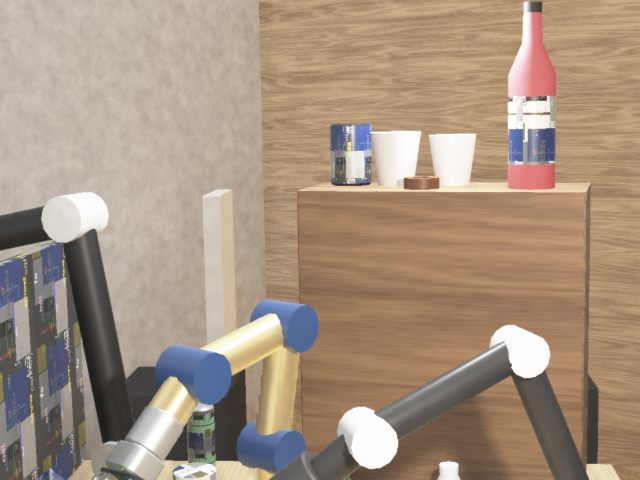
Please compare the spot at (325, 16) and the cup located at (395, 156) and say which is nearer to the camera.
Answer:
cup located at (395, 156)
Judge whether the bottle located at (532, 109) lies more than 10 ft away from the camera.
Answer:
No.
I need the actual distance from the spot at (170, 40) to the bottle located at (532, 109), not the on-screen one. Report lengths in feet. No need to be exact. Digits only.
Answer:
10
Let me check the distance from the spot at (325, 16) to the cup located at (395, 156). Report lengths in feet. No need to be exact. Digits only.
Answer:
10
